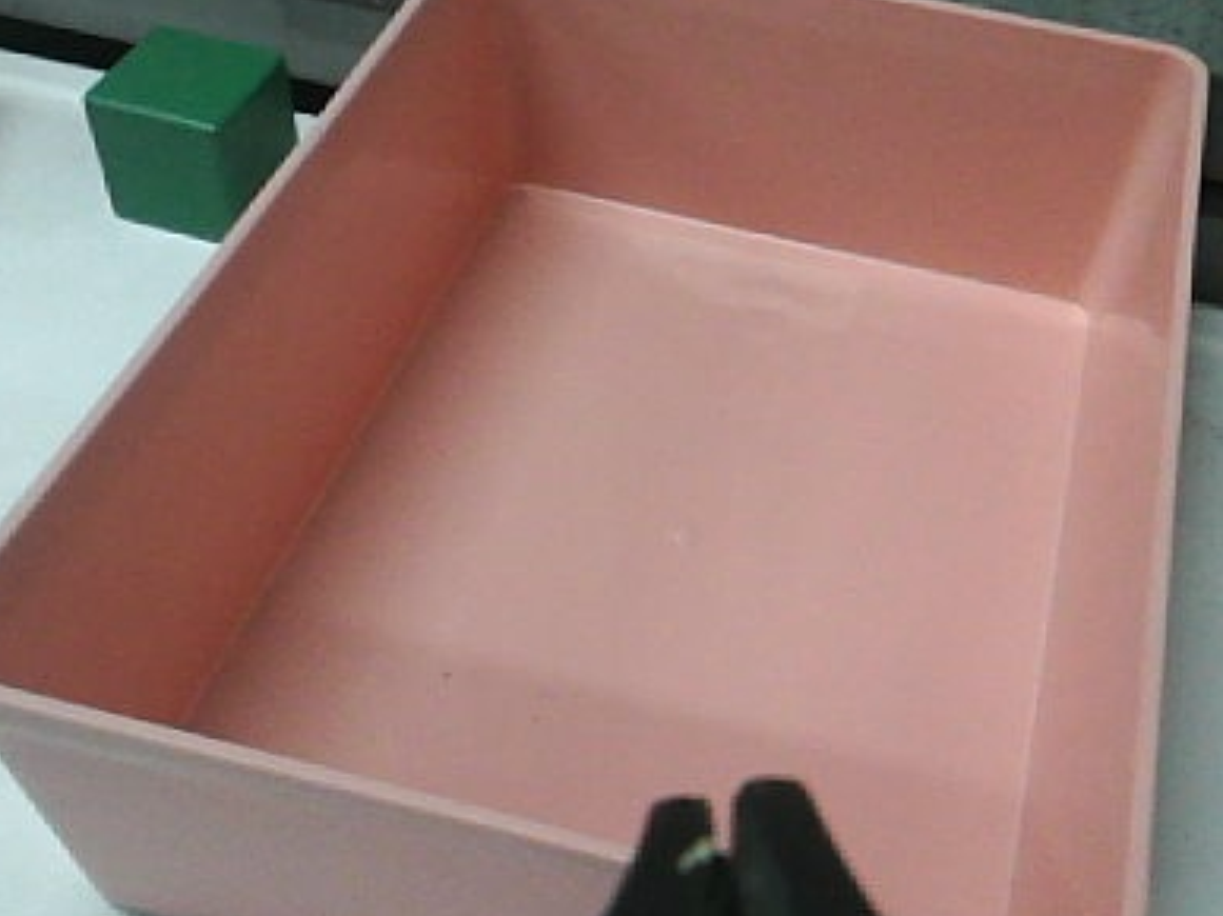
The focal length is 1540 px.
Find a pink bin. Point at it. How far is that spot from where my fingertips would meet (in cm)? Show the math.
Where the fingertips would meet: pixel (751, 908), depth ≈ 11.7 cm
Pink bin: pixel (671, 409), depth ≈ 48.9 cm
Ahead = object depth - fingertip depth = 48.9 - 11.7 = 37.2 cm
Right of the fingertips ≈ -2.3 cm
Down from the fingertips ≈ -5.7 cm
Distance = sqrt(ahead^2 + right^2 + down^2) = sqrt(37.2^2 + (-2.3)^2 + (-5.7)^2) = 37.7 cm
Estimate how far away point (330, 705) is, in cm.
40.3
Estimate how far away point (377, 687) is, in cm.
40.8
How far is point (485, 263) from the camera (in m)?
0.529
